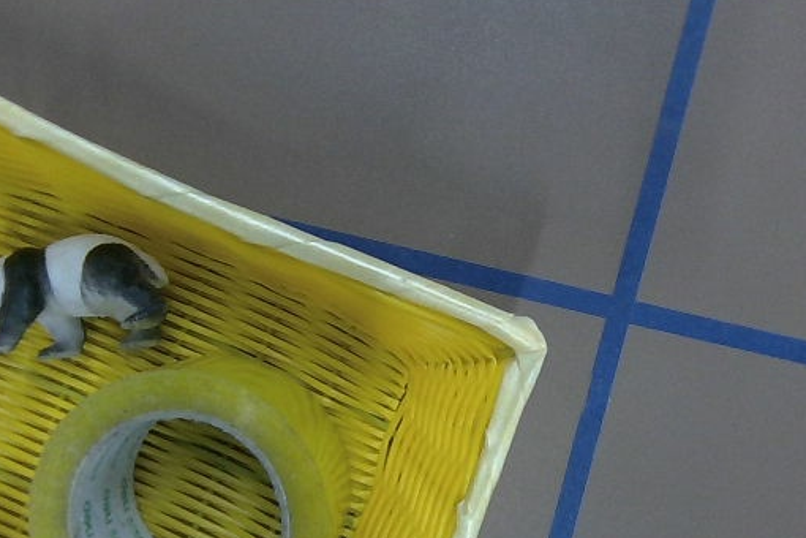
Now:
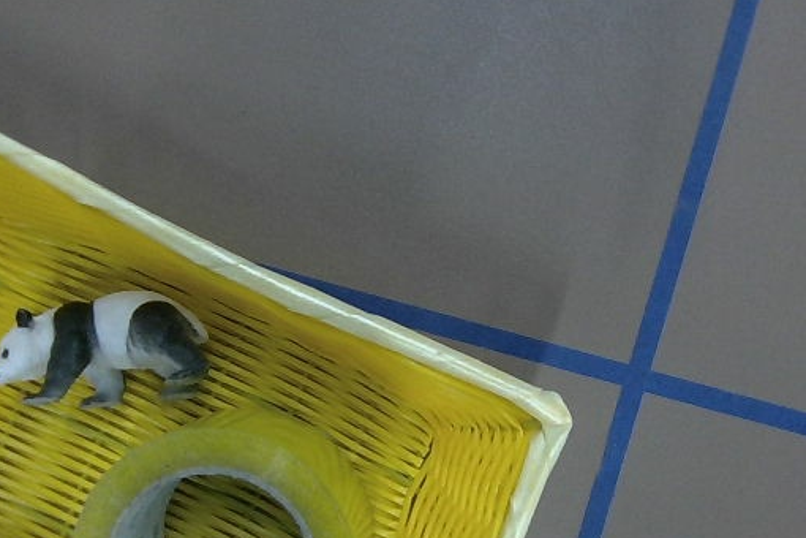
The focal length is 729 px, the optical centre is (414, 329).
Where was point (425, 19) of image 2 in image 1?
out of view
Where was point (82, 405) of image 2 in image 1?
[40, 357]
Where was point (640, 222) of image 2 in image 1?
[620, 145]
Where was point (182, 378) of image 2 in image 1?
[138, 321]
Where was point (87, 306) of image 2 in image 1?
[39, 252]
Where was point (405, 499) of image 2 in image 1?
[382, 443]
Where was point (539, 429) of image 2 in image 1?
[513, 357]
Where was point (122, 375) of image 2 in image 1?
[80, 324]
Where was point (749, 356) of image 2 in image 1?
[738, 283]
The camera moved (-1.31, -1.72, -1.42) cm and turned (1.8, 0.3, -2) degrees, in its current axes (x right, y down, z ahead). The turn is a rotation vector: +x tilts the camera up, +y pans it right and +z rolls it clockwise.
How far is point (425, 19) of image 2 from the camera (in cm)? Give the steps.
Same point in image 1: out of view, so can't triangulate
Depth by eye ~ 32.3 cm
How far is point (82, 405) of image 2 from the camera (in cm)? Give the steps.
Same point in image 1: (40, 357)
Lens distortion: small
Corrected for the turn = (40, 357) rotated by (-1.8, -0.3, 2) degrees = (33, 367)
Shift in x = 33 - 82 = -49 px
Pixels from centre = 33 - 414 = -381 px
Depth = (focal length * move right - pixels from centre * move ahead) / shift = (729 * (-1.31) - (-381) * (-1.42)) / (-49) = (-954.99 - 541.02) / (-49) = -1496.01 / (-49) = 30.5 cm
